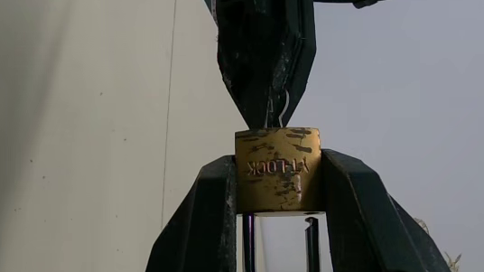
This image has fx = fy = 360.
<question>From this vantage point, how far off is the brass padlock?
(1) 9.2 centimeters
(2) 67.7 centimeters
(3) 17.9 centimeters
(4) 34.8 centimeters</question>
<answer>(1) 9.2 centimeters</answer>
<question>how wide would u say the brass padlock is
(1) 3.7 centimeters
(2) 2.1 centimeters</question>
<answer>(2) 2.1 centimeters</answer>
